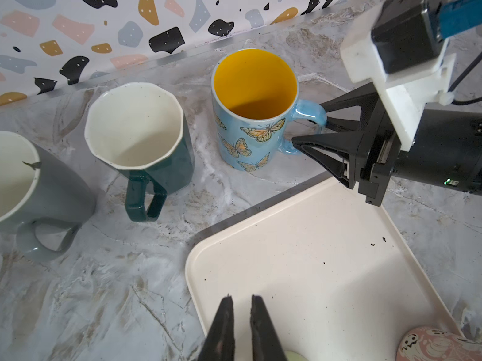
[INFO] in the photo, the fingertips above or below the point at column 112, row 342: Above.
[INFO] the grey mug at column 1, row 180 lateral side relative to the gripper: Left.
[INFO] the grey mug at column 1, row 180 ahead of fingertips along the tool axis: 125 millimetres.
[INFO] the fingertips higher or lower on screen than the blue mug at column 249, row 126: Lower.
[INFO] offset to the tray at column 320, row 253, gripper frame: 102 millimetres to the right; 100 millimetres down; 145 millimetres forward.
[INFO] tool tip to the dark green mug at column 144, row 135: 214 millimetres.
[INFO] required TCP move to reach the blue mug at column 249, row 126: 8 millimetres to the right; 52 millimetres up; 139 millimetres forward.
